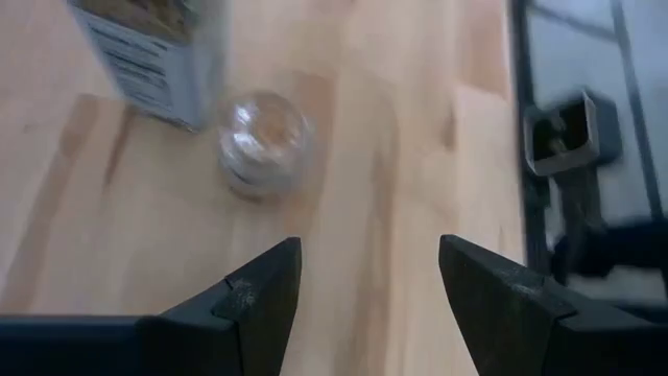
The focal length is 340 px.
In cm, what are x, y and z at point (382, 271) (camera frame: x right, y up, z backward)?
(2.6, -4.5, -19.3)

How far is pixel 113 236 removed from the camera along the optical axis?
0.16 m

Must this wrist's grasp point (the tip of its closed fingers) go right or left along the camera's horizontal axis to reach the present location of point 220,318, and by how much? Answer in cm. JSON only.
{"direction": "left", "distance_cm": 3.0}

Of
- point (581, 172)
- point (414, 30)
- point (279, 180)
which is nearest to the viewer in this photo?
point (279, 180)

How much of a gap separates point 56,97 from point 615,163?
30.8 cm

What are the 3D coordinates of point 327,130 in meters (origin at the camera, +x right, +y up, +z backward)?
(-0.005, 0.037, -0.205)

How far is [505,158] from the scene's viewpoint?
0.791 feet

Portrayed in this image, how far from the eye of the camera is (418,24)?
0.25 metres

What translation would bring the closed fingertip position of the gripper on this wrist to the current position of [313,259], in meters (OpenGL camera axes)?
(-0.022, -0.018, -0.074)

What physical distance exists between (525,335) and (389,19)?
0.23m

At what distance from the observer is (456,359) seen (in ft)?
0.63

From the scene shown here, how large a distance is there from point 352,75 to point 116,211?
0.509 feet

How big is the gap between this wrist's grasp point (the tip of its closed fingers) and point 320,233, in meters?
0.08

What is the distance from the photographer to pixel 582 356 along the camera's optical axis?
51 mm

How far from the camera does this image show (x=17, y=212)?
14.9 cm

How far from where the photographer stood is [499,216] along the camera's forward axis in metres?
0.23

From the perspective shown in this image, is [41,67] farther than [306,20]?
No

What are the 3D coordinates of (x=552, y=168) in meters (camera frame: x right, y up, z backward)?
(0.139, 0.015, -0.216)

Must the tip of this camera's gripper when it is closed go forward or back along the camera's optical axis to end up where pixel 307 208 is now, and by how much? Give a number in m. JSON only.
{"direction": "forward", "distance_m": 0.079}

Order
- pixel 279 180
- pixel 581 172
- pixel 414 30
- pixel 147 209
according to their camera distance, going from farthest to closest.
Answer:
1. pixel 414 30
2. pixel 581 172
3. pixel 147 209
4. pixel 279 180

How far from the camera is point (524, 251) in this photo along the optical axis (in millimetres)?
226

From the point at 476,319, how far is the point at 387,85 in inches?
6.95

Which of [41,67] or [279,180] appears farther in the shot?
[41,67]

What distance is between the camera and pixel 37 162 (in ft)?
0.51

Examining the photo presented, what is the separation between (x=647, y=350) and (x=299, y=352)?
0.15 metres

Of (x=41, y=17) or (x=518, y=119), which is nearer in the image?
(x=41, y=17)

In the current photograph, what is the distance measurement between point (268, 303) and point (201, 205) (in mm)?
116
